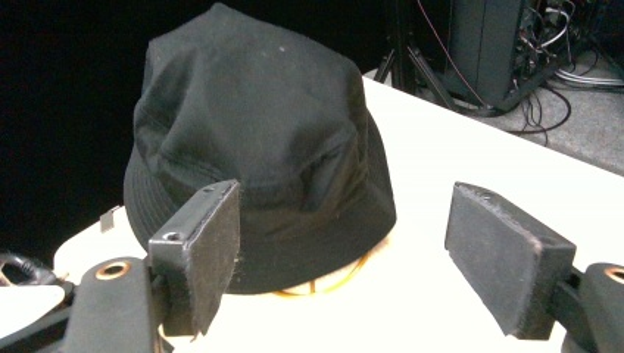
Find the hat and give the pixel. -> (250,147)
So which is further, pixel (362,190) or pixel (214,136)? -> pixel (362,190)
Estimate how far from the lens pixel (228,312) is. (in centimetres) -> 35.1
